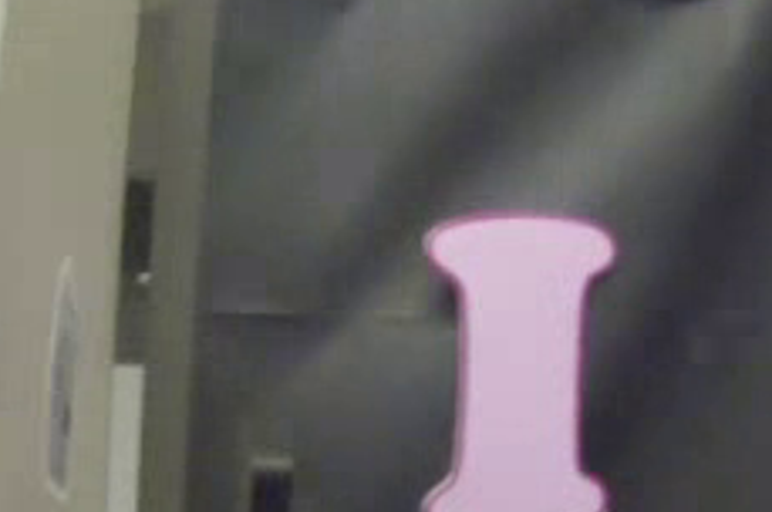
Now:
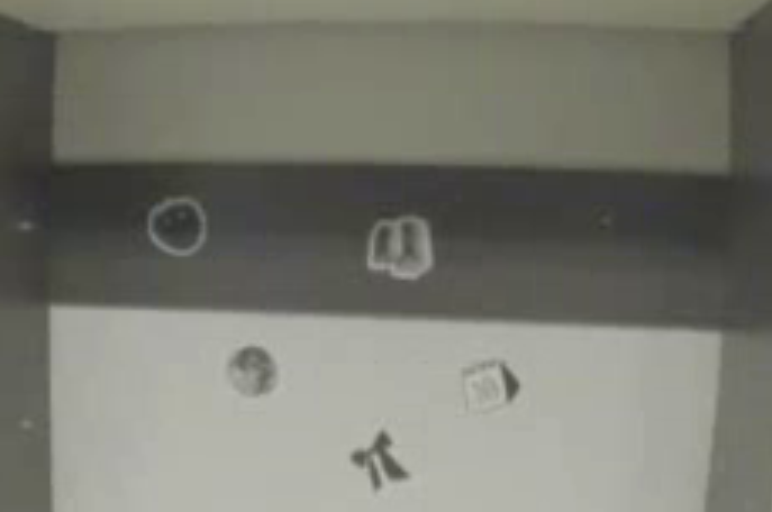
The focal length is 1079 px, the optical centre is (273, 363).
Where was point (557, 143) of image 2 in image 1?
out of view
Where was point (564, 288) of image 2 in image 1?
out of view
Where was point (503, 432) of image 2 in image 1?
out of view
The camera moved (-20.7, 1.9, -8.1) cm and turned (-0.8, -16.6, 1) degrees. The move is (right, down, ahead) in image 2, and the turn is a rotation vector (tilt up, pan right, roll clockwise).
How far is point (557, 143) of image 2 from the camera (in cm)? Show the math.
In image 1: out of view, so can't triangulate
Depth by eye ≈ 76.6 cm
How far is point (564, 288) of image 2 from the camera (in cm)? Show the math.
In image 1: out of view, so can't triangulate
Depth by eye ≈ 78.6 cm
